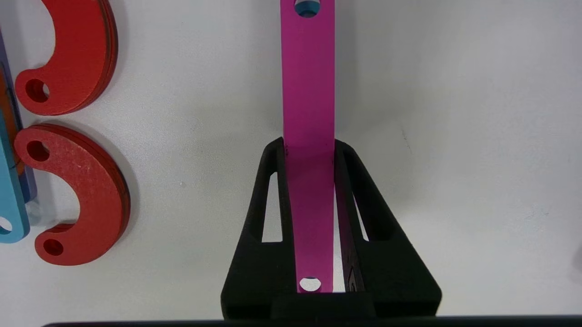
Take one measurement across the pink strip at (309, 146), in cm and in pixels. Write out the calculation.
Real size ~ 1.9 cm
Edges: (284, 146), (334, 146)
Size in the image = 334 - 284 = 50 px
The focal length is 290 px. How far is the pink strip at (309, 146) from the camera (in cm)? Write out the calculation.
Distance = focal length * real size / size in the image = 290 * 1.9 / 50 = 11.0 cm
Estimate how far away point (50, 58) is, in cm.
12.4
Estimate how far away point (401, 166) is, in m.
0.14
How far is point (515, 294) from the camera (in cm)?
15.4
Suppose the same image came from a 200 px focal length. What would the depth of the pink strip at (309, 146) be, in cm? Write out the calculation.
Distance = focal length * real size / size in the image = 200 * 1.9 / 50 = 7.6 cm
